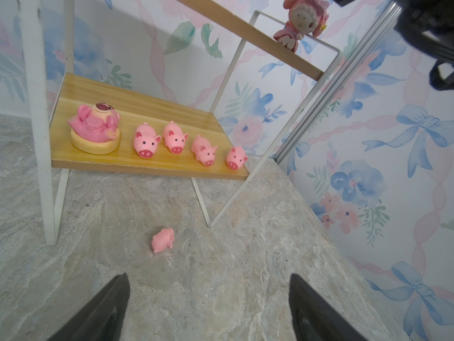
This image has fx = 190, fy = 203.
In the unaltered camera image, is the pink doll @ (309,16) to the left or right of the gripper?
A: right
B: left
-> A
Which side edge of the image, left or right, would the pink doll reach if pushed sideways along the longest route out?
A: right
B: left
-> B
